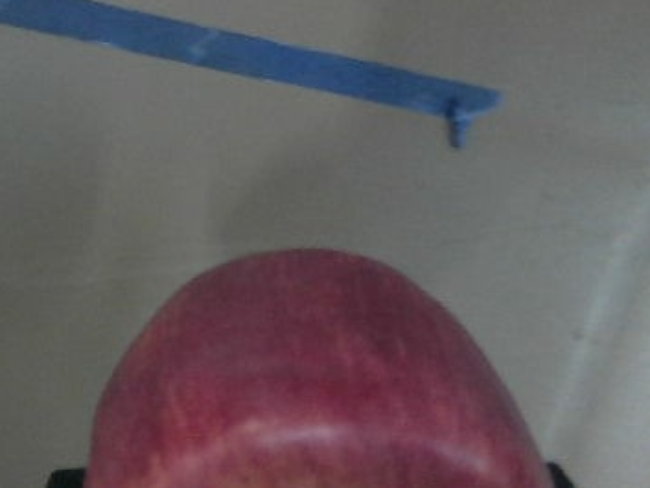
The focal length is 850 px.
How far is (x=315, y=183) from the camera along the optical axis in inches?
8.79

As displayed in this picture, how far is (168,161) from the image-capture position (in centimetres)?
21.2

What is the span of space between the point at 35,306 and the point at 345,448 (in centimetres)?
12.0

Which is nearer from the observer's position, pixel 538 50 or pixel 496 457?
pixel 496 457

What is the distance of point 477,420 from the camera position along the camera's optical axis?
0.441 feet

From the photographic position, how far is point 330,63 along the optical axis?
8.45 inches

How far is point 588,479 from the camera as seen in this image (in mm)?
274

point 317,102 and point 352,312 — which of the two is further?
point 317,102

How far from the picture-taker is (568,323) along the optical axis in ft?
0.836

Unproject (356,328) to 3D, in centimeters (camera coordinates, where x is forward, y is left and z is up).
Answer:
(14.1, -0.5, -1.4)

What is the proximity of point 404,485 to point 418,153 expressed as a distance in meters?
0.119

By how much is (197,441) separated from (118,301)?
0.104 m

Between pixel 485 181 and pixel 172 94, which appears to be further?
pixel 485 181

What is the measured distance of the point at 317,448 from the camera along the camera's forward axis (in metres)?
0.123

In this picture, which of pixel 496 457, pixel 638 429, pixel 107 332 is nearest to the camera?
pixel 496 457

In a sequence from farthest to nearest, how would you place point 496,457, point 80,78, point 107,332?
1. point 107,332
2. point 80,78
3. point 496,457

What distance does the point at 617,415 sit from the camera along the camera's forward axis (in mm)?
269

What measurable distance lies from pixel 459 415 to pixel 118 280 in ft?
0.375

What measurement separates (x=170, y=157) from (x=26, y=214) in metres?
0.039

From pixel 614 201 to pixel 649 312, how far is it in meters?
0.037

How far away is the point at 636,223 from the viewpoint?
25.0cm

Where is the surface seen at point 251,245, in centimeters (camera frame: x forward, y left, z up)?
(22.4, 1.9, 0.0)

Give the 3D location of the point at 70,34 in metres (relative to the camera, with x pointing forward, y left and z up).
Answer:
(0.197, 0.061, 0.050)
